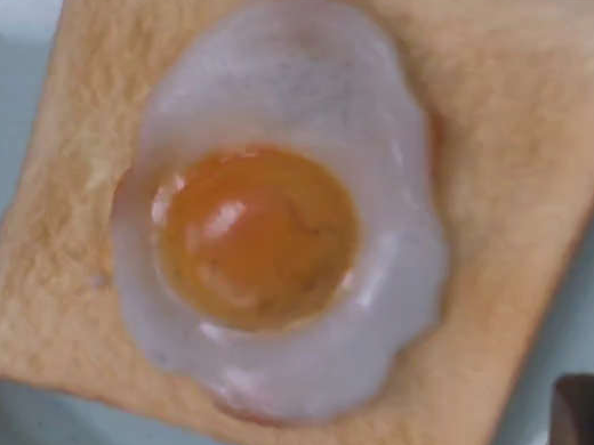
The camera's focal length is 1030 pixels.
To pick up the fried egg, how wide is it across?

From the image, the width of the fried egg is estimated at 6.1 cm.

So how far away from us is the fried egg in this picture?

The distance between the lens and the fried egg is 18.9 cm.

